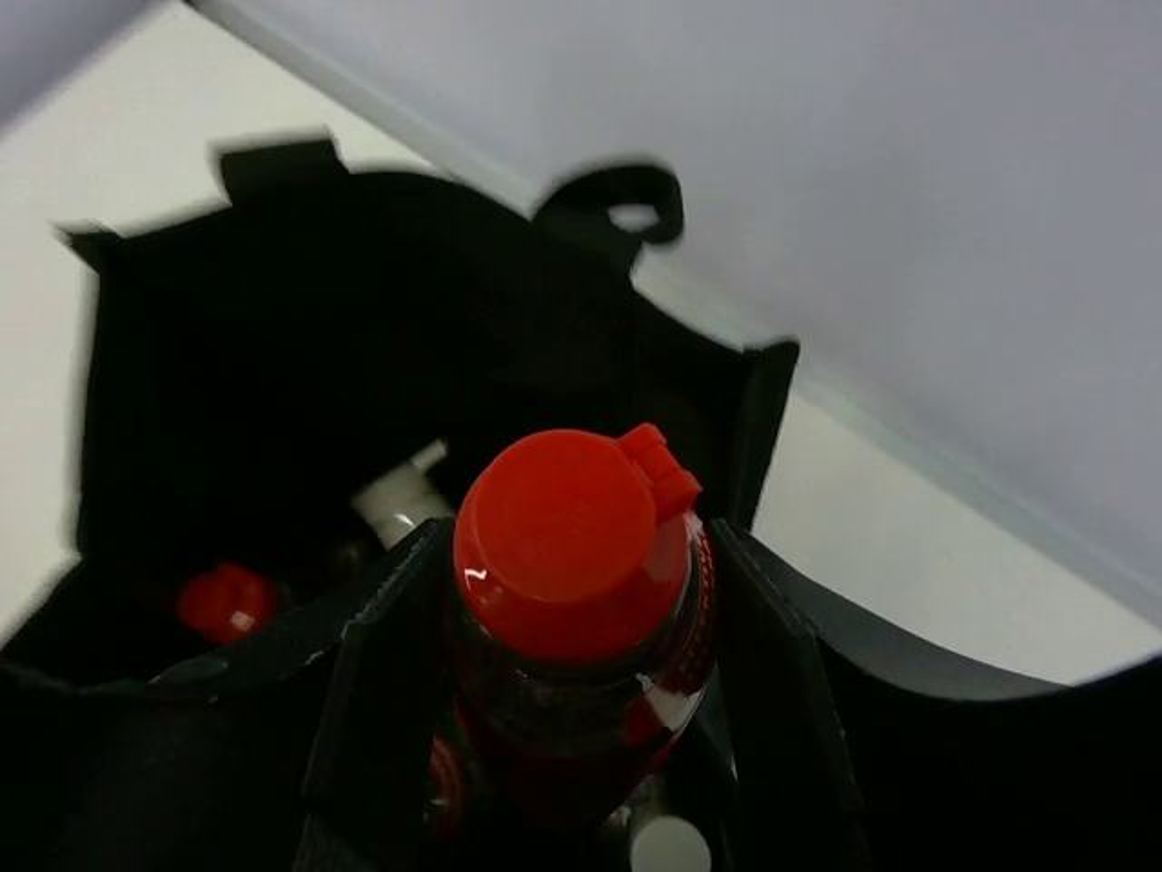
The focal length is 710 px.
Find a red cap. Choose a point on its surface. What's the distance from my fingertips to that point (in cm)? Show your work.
Where the fingertips would meet: at (579, 536), depth ≈ 14.9 cm
Red cap: at (571, 527), depth ≈ 10.5 cm
Forward = object depth − fingertip depth = 10.5 − 14.9 = -4.4 cm
Right of the fingertips ≈ -0.1 cm
Down from the fingertips ≈ -0.7 cm
Total distance = √(forward² + right² + down²) = √((-4.4)² + (-0.1)² + (-0.7)²) = 4.5 cm
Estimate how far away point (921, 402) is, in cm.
46.2
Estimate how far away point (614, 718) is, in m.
0.12
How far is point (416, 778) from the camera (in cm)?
10.8
